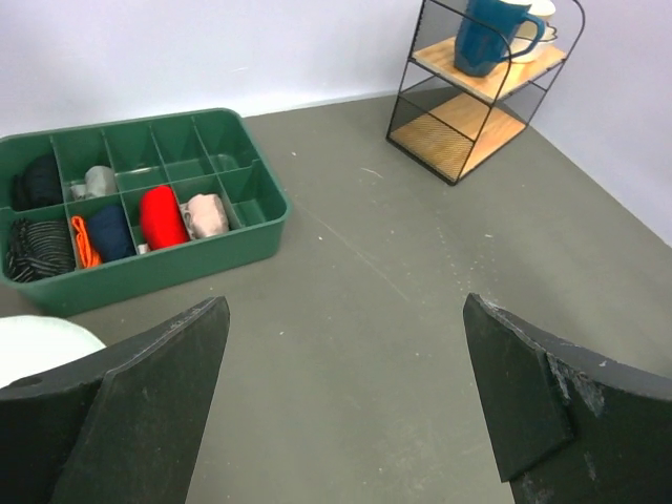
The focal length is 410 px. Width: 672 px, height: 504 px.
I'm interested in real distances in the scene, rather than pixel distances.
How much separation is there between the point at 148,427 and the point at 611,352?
63.8 centimetres

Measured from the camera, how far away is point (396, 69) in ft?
2.865

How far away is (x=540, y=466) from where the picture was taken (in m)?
0.090

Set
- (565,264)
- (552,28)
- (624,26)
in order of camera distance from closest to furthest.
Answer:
1. (565,264)
2. (552,28)
3. (624,26)

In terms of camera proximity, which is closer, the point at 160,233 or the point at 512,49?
the point at 160,233

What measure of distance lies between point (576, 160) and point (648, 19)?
27.2cm

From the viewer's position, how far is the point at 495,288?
1.951ft

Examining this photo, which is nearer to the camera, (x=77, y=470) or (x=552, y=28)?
(x=77, y=470)

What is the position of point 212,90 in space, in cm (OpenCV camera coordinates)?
(-22.6, -28.4, 71.6)

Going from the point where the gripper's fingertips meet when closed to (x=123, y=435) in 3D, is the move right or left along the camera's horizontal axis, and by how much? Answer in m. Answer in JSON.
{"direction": "left", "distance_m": 0.044}

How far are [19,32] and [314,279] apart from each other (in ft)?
1.659

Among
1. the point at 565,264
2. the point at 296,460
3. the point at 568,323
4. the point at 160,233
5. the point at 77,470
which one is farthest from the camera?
the point at 565,264

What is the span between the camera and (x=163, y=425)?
0.098 meters

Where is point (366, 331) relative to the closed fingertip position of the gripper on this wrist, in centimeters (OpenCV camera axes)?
(3.1, 7.9, 36.5)

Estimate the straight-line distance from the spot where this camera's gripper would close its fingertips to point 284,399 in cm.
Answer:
33.4

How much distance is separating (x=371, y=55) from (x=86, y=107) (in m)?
0.522

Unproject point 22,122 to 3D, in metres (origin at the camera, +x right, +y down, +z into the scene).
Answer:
(-0.483, -0.198, 0.614)

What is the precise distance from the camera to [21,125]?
0.617 m

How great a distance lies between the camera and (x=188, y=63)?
66.3 cm

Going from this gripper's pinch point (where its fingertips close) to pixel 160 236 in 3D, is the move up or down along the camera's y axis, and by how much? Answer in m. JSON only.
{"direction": "up", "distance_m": 0.037}

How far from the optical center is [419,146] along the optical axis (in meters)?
0.755

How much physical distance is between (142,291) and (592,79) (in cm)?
90.9

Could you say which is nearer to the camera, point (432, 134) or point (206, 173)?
point (206, 173)

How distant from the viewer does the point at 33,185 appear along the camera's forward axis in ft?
1.613

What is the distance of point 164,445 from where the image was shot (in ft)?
0.321

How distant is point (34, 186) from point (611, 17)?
0.991 m

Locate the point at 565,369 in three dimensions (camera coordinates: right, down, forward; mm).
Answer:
(44, 23, 80)
